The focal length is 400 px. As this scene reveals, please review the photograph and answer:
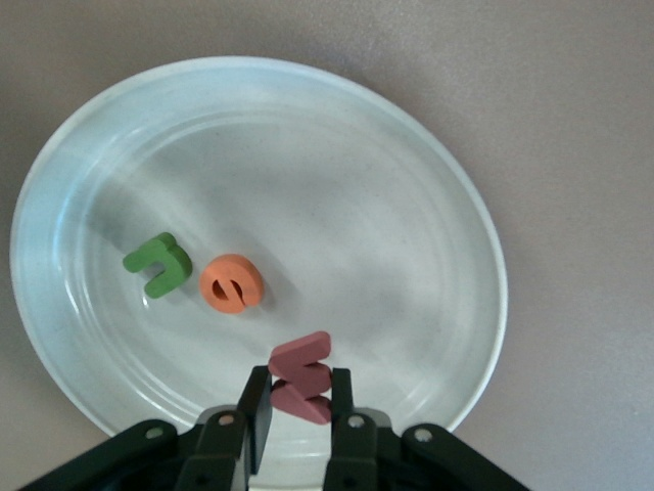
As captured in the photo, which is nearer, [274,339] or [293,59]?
[293,59]

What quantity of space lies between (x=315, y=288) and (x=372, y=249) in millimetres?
32

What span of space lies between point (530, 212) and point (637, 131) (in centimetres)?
4.7

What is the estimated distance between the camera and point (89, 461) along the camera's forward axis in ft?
0.32

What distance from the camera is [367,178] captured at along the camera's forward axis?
0.16 metres

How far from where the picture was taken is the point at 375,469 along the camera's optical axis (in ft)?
0.30

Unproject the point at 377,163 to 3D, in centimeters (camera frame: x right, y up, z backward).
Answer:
(1.8, 3.2, -15.2)

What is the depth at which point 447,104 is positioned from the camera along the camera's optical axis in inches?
5.90

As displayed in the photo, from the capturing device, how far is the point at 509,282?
175mm

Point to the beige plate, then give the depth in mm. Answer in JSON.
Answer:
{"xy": [429, 183], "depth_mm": 148}

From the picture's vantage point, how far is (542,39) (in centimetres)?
14.0

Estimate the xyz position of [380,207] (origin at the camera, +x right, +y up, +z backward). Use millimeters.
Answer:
(21, 16, -161)

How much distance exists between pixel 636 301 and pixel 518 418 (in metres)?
0.08

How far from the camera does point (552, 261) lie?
0.17 metres

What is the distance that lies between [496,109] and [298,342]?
11.6 cm

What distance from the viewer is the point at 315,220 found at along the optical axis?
0.17 metres

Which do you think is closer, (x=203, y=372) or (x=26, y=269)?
(x=26, y=269)

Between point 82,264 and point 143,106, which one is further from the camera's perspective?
point 82,264
